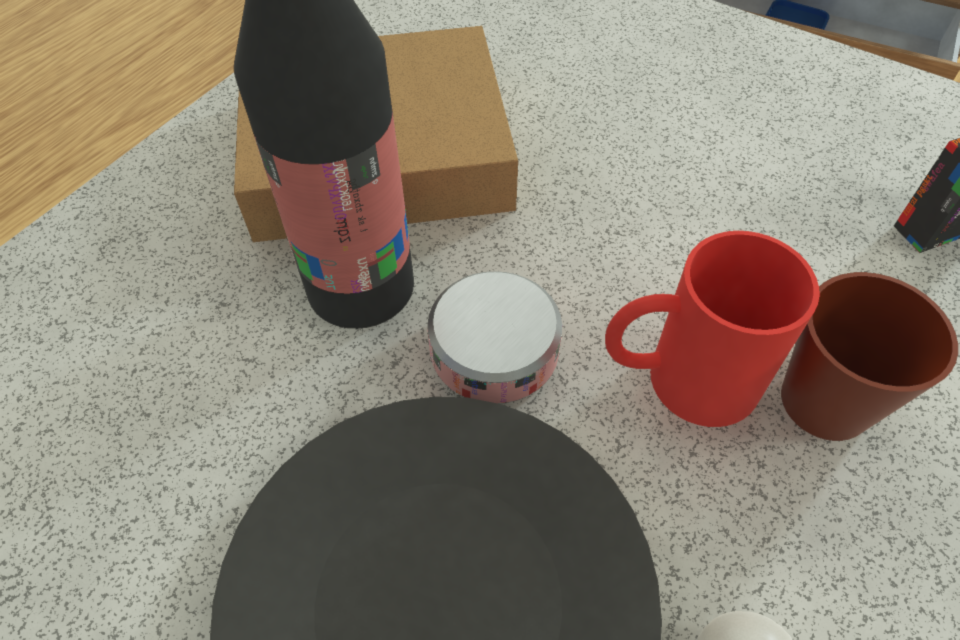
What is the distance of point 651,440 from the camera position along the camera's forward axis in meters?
0.460

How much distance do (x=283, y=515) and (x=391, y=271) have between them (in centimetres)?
16.1

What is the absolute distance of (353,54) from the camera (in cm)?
35.6

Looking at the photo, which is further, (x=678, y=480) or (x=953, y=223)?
(x=953, y=223)

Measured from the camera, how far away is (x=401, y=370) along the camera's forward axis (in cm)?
49.0

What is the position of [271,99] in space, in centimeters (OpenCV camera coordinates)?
(-9.9, -10.5, 35.7)

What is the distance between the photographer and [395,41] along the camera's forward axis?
0.607 meters

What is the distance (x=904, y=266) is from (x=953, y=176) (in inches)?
2.77

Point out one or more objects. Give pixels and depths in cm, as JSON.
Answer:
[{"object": "can", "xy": [494, 336], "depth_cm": 46.2}, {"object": "mug", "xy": [713, 350], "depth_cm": 40.3}]

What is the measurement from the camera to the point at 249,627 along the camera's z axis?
1.261 feet

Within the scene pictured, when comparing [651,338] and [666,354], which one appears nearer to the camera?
[666,354]

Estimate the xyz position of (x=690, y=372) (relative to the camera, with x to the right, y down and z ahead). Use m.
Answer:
(0.121, 0.030, 0.430)

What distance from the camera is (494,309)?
474 millimetres

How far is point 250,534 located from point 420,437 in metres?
0.108

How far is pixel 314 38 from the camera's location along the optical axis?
1.122 feet

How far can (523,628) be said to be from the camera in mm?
394

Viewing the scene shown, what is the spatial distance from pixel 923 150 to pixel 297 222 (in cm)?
50.1

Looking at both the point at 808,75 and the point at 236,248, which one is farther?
the point at 808,75
